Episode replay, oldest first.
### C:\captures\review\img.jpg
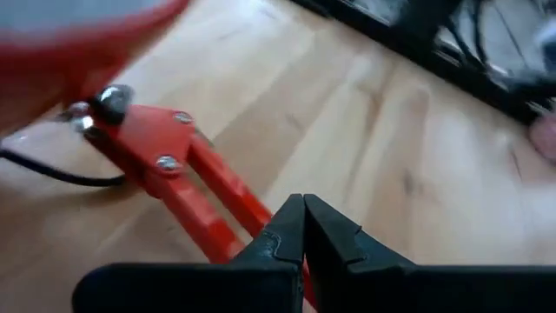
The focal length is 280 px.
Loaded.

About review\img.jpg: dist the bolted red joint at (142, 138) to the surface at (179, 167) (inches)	0.8
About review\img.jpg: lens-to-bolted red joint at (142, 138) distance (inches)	4.4
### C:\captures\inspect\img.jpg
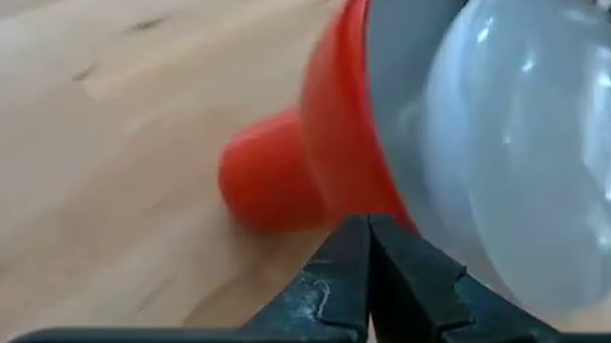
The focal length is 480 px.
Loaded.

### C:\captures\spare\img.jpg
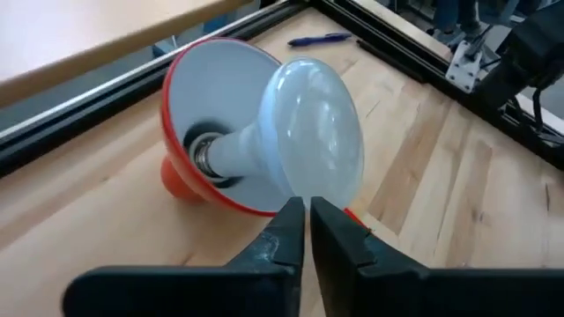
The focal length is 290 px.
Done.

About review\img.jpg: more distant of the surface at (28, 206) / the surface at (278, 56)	surface at (278, 56)
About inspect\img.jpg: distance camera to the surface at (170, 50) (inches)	10.7
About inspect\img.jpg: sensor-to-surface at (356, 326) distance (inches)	2.4
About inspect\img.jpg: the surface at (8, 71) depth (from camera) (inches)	8.9
